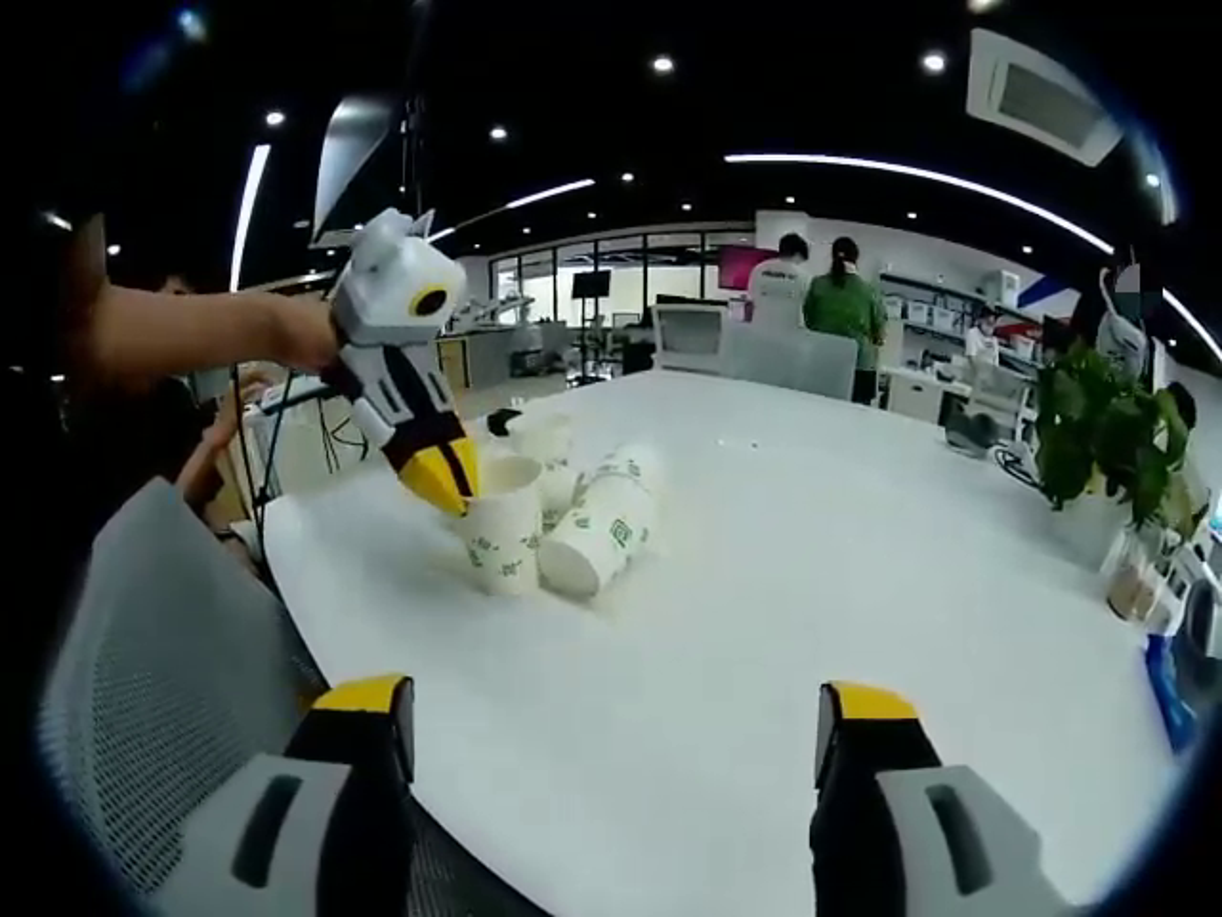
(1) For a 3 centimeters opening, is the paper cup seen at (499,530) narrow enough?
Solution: nope
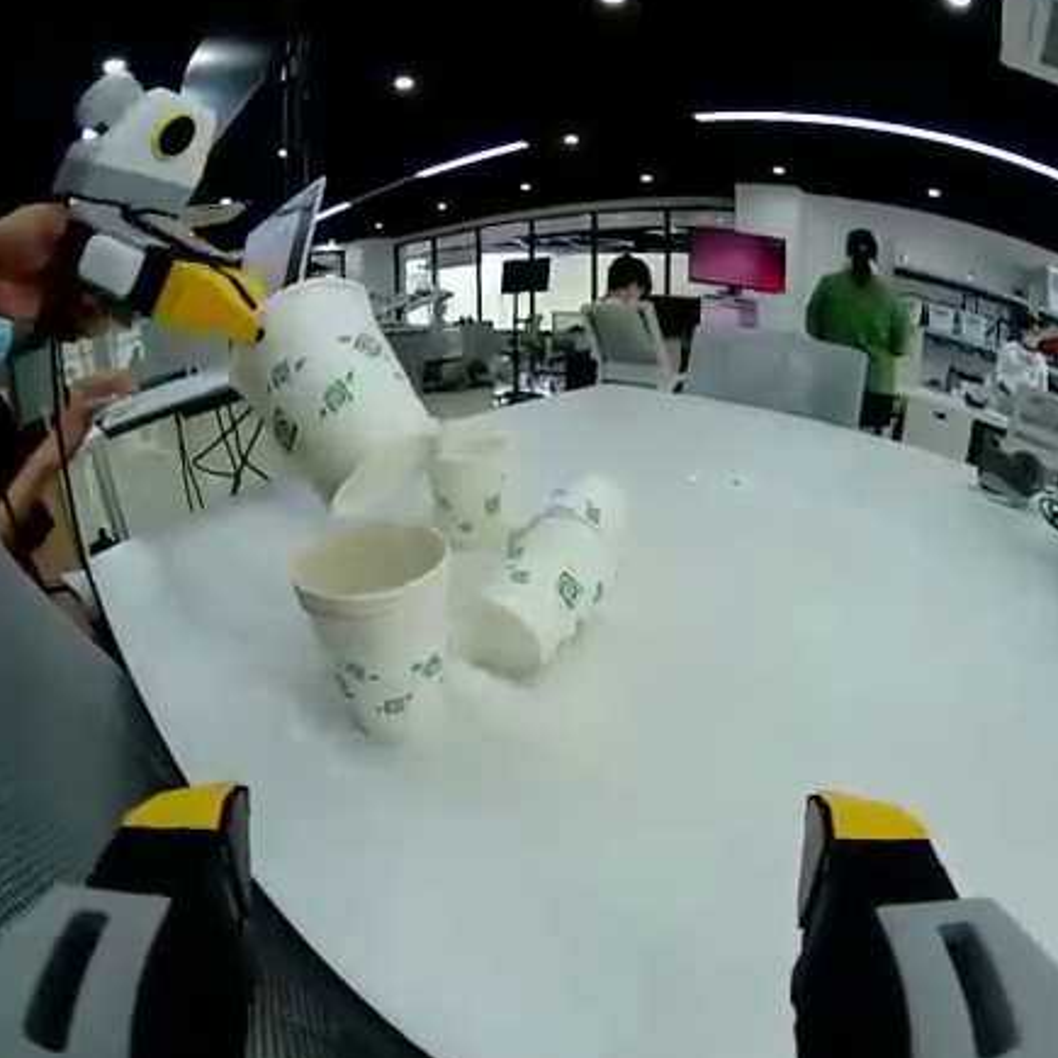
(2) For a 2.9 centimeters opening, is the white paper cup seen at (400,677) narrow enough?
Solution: nope
